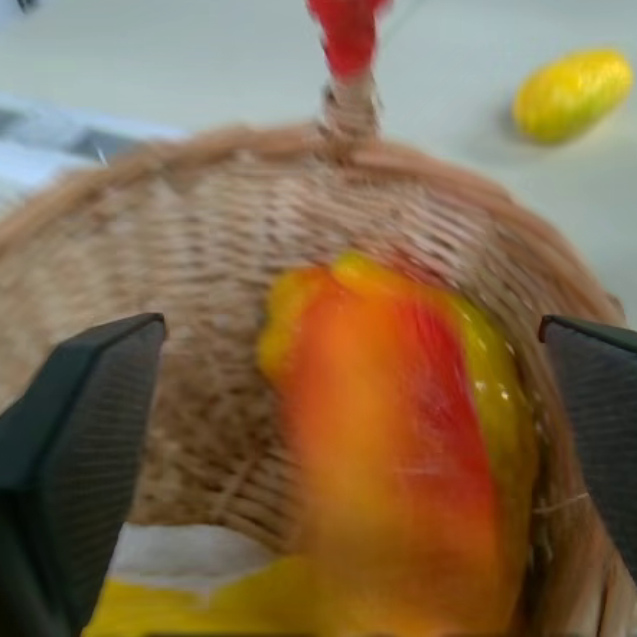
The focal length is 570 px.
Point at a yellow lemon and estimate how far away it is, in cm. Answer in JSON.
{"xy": [568, 95], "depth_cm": 32.4}
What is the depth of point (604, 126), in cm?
35.1
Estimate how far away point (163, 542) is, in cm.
17.1
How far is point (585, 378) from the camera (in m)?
0.089
